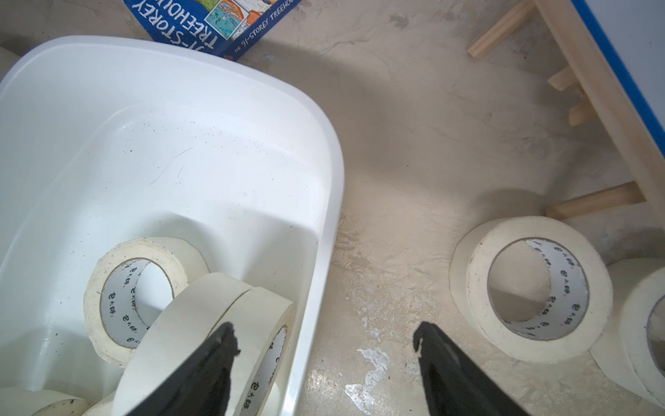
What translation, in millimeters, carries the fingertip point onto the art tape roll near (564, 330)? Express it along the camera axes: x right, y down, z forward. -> 200, 48, 103
